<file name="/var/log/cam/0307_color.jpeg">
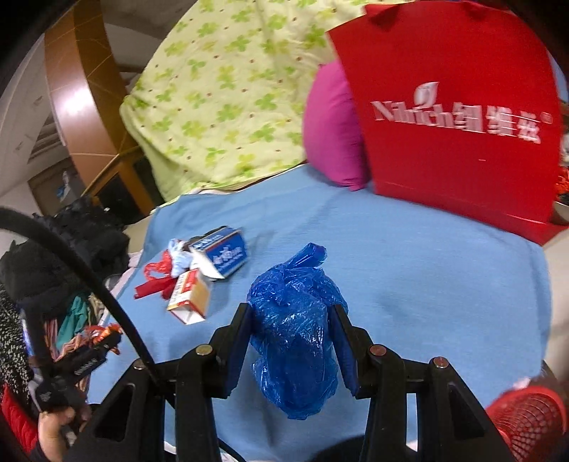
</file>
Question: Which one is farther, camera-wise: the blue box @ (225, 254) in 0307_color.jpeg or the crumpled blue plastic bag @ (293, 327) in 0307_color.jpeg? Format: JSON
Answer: {"result": "blue box"}

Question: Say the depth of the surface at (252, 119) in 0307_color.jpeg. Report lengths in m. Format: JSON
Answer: {"result_m": 0.892}

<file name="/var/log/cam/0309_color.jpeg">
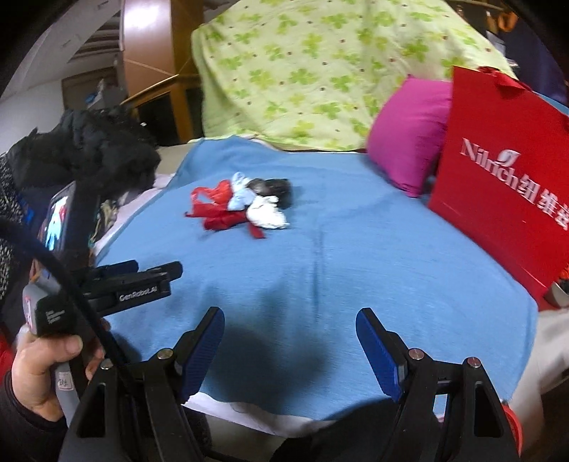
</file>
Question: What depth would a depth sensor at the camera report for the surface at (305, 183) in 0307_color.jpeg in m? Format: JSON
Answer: {"result_m": 0.604}

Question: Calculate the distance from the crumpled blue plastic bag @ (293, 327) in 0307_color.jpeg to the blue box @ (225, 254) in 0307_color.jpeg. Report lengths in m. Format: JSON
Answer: {"result_m": 0.275}

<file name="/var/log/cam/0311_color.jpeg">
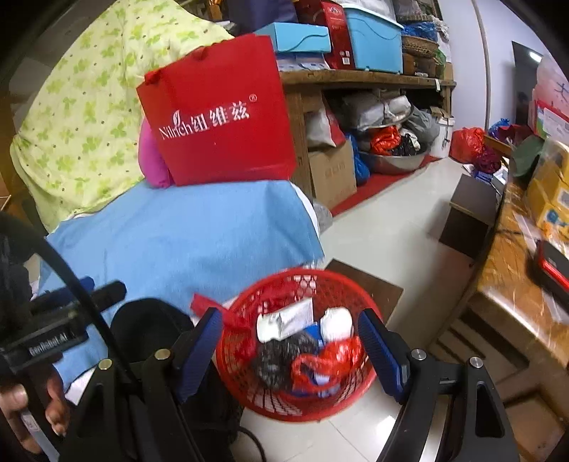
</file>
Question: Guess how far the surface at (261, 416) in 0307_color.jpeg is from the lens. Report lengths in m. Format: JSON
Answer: {"result_m": 0.178}

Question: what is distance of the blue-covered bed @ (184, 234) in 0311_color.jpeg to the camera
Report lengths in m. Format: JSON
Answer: {"result_m": 0.390}

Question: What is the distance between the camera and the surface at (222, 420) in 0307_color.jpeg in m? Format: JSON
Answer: {"result_m": 0.182}

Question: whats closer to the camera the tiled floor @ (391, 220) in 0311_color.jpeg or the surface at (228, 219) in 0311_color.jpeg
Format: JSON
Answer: {"result": "surface at (228, 219) in 0311_color.jpeg"}

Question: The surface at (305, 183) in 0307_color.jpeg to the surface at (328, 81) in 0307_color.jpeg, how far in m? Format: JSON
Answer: {"result_m": 0.298}

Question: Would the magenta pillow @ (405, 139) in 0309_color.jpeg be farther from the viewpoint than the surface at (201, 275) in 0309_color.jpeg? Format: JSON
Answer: {"result": true}

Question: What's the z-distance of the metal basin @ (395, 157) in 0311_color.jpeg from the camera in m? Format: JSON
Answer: {"result_m": 1.071}

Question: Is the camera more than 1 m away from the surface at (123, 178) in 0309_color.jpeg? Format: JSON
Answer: {"result": false}

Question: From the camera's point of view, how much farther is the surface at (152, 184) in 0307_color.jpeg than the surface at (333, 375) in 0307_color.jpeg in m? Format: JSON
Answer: {"result_m": 0.937}

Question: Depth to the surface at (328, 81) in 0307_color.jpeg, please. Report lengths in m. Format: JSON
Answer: {"result_m": 0.408}

